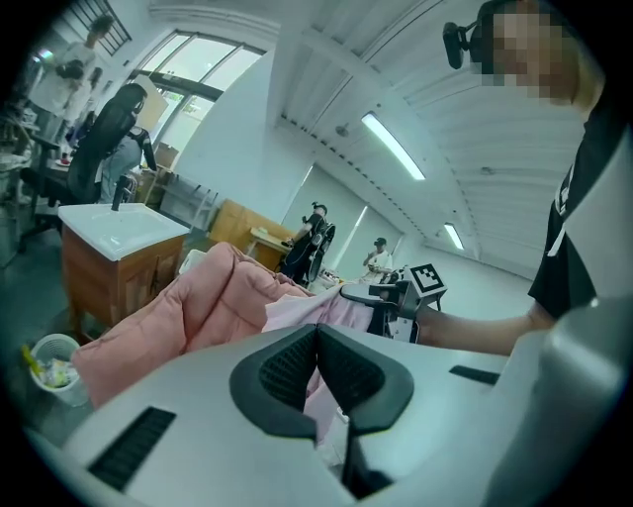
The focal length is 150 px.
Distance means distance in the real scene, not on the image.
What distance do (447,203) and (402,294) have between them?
11.305 feet

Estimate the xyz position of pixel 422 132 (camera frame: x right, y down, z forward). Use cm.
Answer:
(139.0, -153.5, 137.2)

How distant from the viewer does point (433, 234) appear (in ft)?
12.91

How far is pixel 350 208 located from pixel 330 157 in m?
1.29

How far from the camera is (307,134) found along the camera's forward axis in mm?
2620

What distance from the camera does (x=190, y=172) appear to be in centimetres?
205.6

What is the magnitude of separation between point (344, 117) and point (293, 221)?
2.14 metres

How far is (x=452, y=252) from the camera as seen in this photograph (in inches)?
136.92

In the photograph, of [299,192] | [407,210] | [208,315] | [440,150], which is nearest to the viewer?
[208,315]

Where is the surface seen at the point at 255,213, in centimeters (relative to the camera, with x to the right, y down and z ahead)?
(-111.1, -71.3, 266.7)

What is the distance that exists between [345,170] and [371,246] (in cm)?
218.6

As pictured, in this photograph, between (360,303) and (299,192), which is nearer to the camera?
(360,303)

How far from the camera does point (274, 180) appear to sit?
2.70m

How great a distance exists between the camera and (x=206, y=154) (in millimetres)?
2079

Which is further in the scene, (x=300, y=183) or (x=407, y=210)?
(x=407, y=210)

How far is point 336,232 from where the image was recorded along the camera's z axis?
11.952 ft

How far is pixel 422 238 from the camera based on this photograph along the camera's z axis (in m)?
4.44

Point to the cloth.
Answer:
[303, 309]
